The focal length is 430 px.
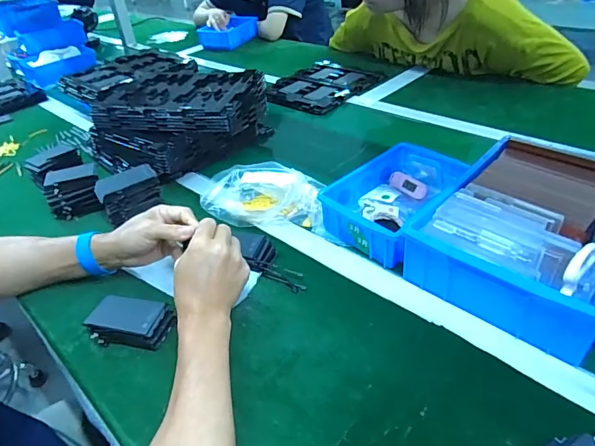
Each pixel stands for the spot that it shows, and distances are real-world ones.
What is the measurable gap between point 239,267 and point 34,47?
140.2cm

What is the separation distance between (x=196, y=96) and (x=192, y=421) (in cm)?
63.2

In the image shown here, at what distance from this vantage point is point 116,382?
444 millimetres

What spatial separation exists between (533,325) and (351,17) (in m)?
1.054

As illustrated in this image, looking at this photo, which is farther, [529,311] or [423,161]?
[423,161]

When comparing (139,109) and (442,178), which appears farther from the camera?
(139,109)

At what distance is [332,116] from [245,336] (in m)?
0.643

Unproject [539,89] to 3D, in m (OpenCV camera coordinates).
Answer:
(0.552, -0.308, 1.005)

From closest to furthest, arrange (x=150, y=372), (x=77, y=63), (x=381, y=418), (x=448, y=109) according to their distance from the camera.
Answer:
(x=381, y=418) → (x=150, y=372) → (x=448, y=109) → (x=77, y=63)

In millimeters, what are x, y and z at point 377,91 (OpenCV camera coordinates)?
(194, -323, 1053)

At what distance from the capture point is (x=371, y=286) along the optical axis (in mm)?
534

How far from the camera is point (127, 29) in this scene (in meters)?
1.640

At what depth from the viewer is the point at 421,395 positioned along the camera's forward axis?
0.421 meters

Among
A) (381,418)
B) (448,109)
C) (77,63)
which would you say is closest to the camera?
(381,418)

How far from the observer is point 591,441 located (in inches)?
13.06

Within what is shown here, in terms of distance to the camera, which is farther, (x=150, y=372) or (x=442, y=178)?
(x=442, y=178)

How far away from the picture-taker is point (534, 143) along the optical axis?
0.625 m

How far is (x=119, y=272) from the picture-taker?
57.7 centimetres

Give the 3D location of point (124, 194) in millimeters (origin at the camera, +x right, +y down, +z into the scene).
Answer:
(-259, -43, 634)

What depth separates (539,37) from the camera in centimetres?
95.5

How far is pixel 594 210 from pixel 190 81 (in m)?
0.726

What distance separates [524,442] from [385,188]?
0.380 m

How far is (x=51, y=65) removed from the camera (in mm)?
1344
